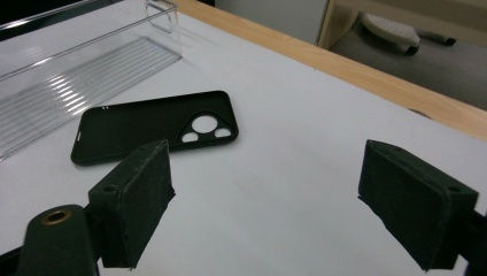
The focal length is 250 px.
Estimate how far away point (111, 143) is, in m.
0.259
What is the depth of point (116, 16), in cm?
36.8
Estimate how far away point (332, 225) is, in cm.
21.0
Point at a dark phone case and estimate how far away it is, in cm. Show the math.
Location: (118, 127)
Edge pixels: (76, 138), (233, 114)
Span in the image = √((233 − 76)² + (138 − 114)²) = 159 px
Actual span ≈ 16.9 cm
Distance = focal length × actual span ÷ span in the image = 250 × 16.9 ÷ 159 = 26.6 cm
